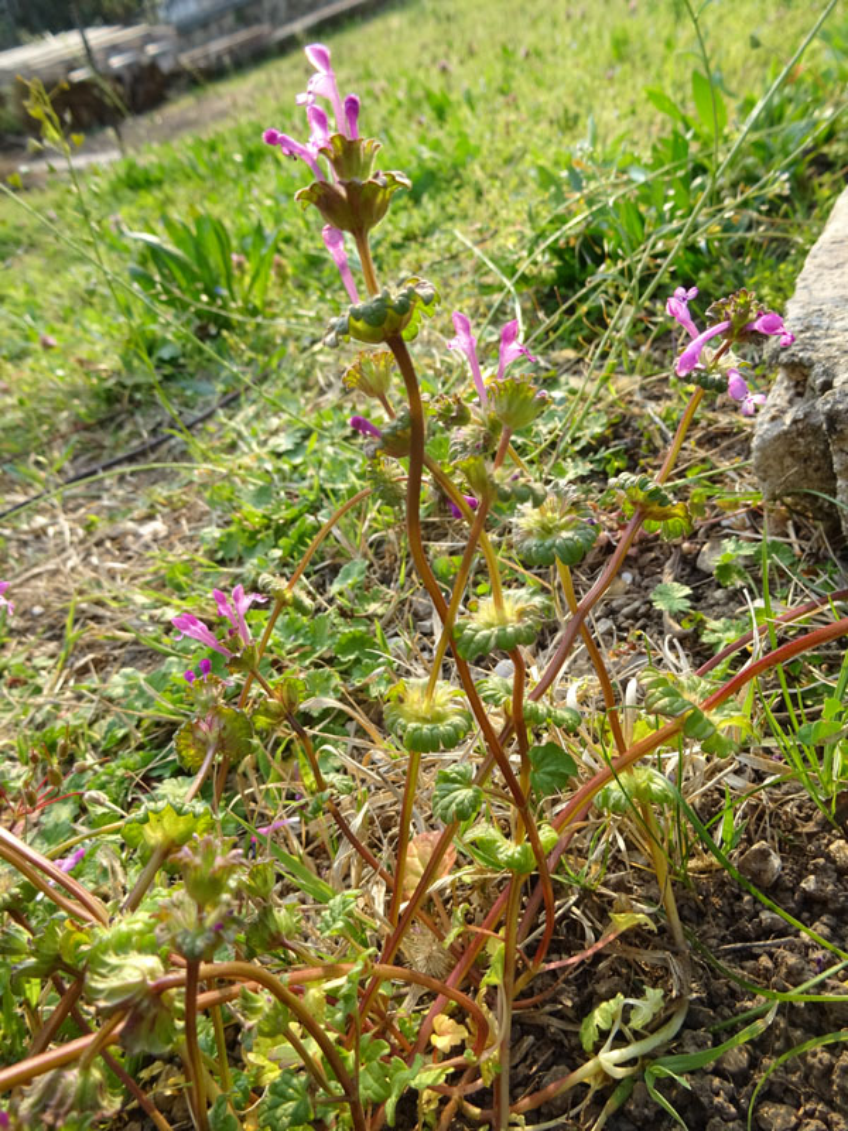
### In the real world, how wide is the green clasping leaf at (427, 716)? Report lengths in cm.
approx. 1.6 centimeters

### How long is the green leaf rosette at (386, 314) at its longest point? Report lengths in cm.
approx. 2.0 centimeters

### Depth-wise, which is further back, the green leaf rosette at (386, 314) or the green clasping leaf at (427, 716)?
the green clasping leaf

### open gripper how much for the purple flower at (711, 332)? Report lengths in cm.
approx. 2.6 centimeters

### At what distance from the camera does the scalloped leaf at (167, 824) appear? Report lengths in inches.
approx. 7.9 inches

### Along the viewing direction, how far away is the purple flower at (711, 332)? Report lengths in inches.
approx. 8.9 inches

